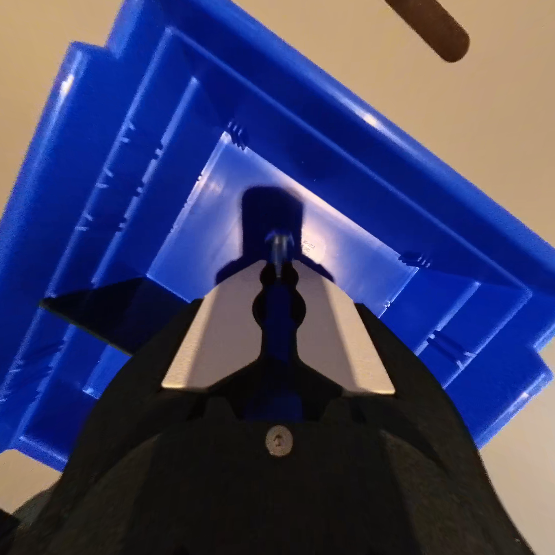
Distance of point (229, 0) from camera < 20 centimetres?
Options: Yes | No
Yes
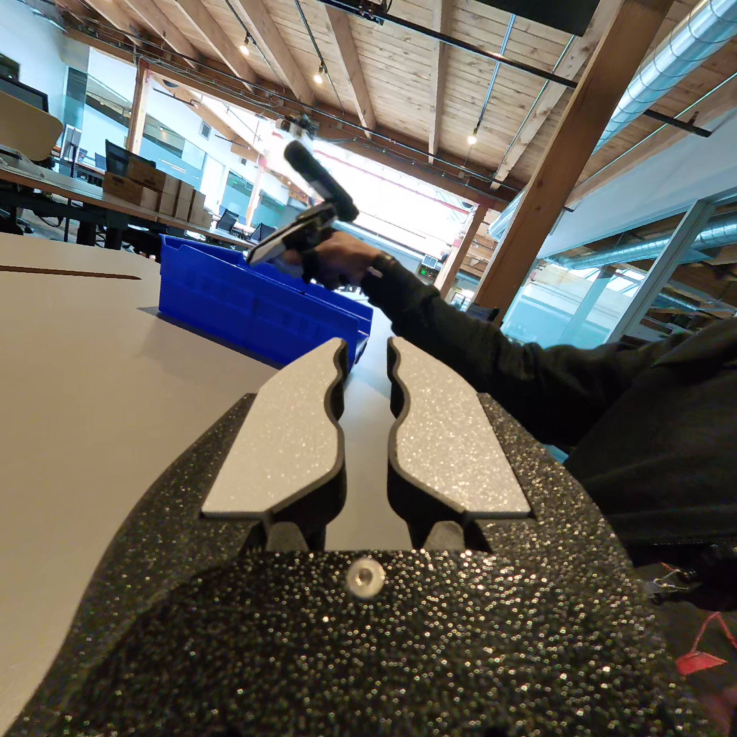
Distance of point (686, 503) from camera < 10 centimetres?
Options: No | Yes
No
